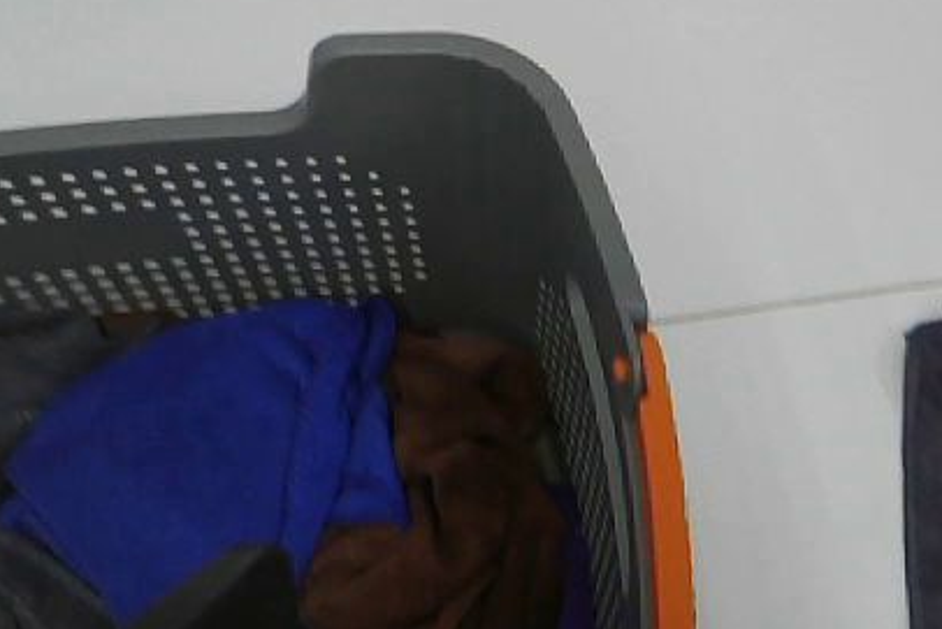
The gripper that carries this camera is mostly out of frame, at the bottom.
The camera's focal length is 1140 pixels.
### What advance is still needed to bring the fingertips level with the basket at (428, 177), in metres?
0.317

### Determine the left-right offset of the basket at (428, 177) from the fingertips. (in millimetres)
75 to the left

